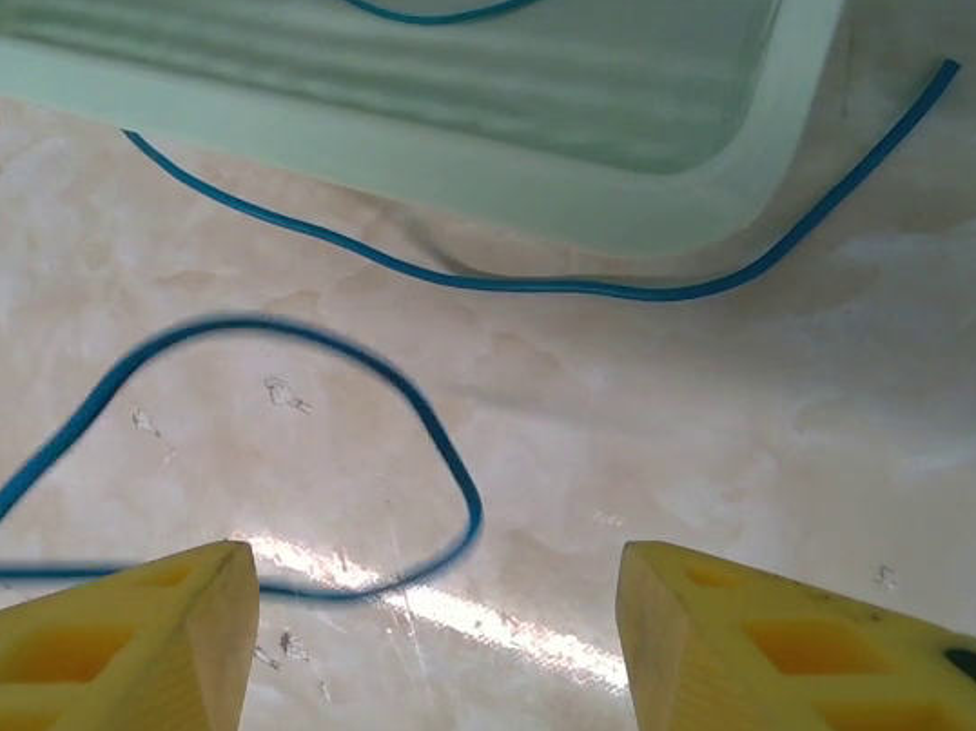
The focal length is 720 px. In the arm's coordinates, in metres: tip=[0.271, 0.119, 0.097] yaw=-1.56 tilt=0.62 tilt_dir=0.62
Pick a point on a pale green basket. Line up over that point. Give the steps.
Pale green basket: pixel (621, 116)
Going straight down, the gripper lands at: (571, 465)
Error right in the image ≈ 0.014 m
Error up in the image ≈ 0.083 m
Image right, in the arm's axes = (cos(yaw), sin(yaw)) = (cos(-1.56), sin(-1.56)) = (0.011, -1.000)
Image up, in the arm's axes = (-sin(yaw), cos(yaw)) = (1.000, 0.011)
Move = error right · image right + error up · image up = 0.014 · (0.011, -1.000) + 0.083 · (1.000, 0.011) = (0.083, -0.013) m
Target = tip + move = (0.271, 0.119) + (0.083, -0.013) = (0.354, 0.106) m
Length of the move = √(0.083² + (-0.013)²) = 0.084 m
Lined up to begin with (within 0.02 m)? 0.084 ≥ 0.02, so no
